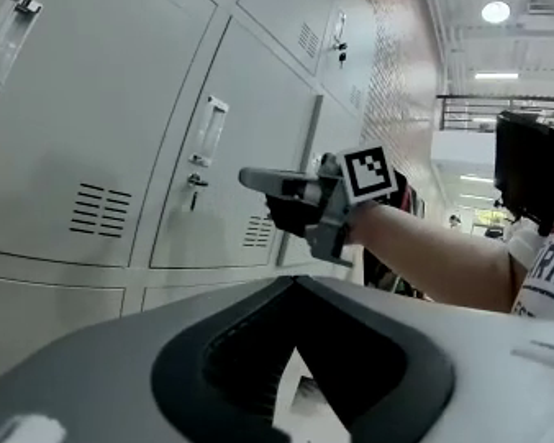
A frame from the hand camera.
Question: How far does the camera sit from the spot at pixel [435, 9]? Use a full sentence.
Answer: From where the picture was taken, the spot at pixel [435, 9] is about 3.112 metres away.

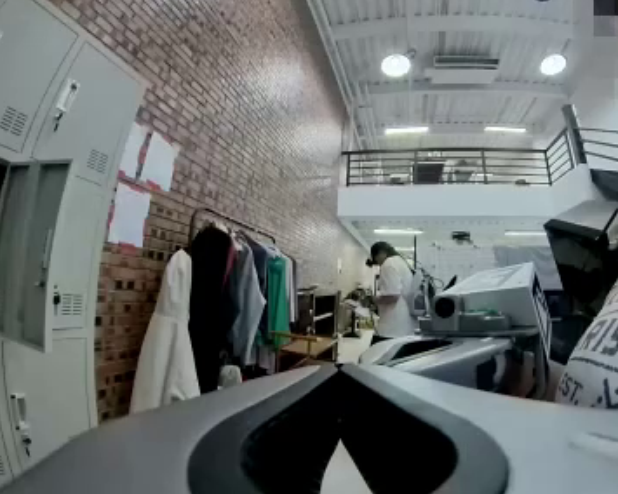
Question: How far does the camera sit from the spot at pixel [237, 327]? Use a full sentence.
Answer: From where the picture was taken, the spot at pixel [237, 327] is about 1.437 metres away.

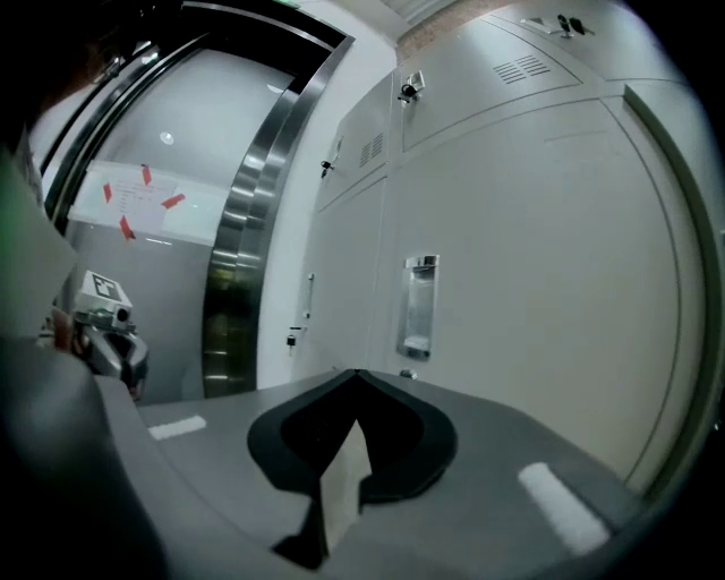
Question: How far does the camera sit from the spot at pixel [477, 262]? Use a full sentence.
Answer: From where the picture was taken, the spot at pixel [477, 262] is about 0.132 metres away.

